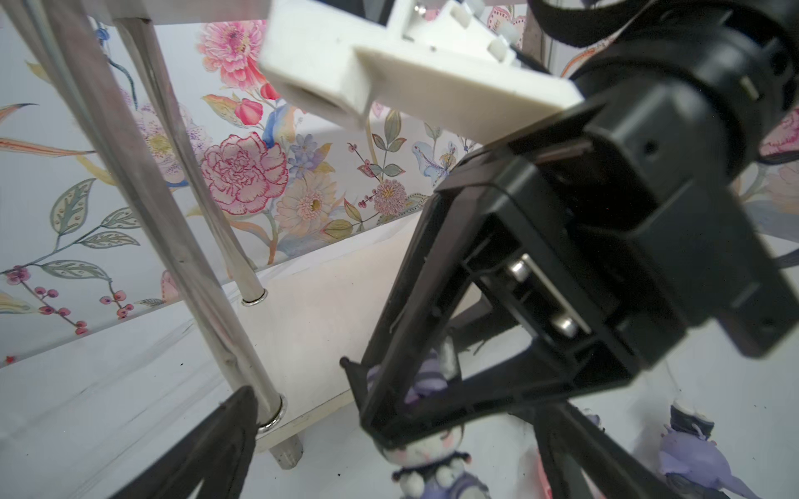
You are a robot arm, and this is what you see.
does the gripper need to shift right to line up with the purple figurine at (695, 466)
yes
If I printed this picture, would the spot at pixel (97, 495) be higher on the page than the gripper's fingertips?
no
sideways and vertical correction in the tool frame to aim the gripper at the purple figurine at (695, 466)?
right: 21.6 cm, then down: 13.7 cm
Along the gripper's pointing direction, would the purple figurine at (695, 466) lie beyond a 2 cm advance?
yes
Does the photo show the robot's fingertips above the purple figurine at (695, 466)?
yes
